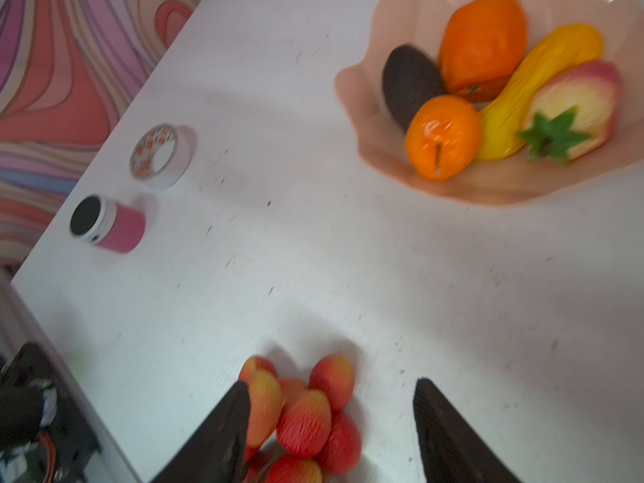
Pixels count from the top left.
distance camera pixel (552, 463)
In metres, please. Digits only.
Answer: 0.18
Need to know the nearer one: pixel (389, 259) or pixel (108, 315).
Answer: pixel (389, 259)
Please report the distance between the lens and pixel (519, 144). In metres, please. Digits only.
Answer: 0.22
